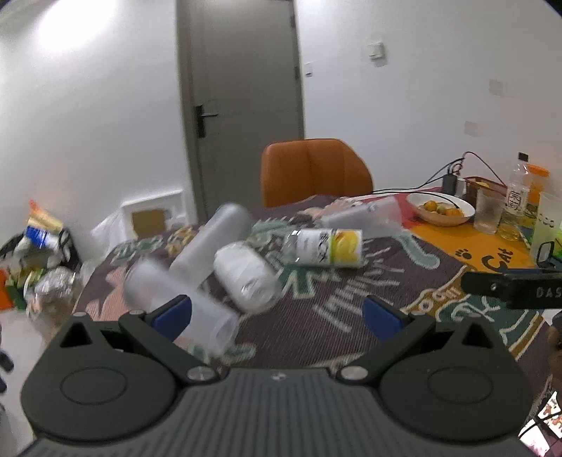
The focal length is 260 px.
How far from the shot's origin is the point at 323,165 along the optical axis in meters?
0.99

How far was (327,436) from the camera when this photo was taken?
39mm

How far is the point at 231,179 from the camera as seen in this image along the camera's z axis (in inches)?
71.65

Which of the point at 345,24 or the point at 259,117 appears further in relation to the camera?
the point at 259,117

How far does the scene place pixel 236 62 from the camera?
4.926 ft

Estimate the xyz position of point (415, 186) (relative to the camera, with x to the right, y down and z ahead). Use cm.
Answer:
(63.0, -22.3, 106.5)

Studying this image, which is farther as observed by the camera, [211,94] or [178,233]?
[211,94]

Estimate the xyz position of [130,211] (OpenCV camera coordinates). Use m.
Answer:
(-1.008, -0.157, 1.576)

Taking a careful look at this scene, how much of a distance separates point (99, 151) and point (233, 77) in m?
1.03

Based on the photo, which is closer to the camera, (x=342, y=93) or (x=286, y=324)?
(x=286, y=324)

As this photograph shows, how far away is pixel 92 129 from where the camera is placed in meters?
1.30

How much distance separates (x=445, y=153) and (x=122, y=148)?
181.7cm

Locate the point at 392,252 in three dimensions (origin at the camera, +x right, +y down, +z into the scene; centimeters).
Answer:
(20.9, 3.3, 44.8)

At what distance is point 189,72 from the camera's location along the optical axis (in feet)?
4.65

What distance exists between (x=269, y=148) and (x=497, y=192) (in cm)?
76.1

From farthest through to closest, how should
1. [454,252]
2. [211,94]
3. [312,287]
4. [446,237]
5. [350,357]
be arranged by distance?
[211,94], [446,237], [454,252], [312,287], [350,357]

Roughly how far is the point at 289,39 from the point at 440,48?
1.26 metres

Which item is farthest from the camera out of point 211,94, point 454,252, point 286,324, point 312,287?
point 211,94

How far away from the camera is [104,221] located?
1414mm

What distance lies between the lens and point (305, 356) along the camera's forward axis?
274mm

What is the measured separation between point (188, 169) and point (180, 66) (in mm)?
725

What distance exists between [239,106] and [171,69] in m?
0.55

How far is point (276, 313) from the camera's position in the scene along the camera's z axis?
34.4 centimetres
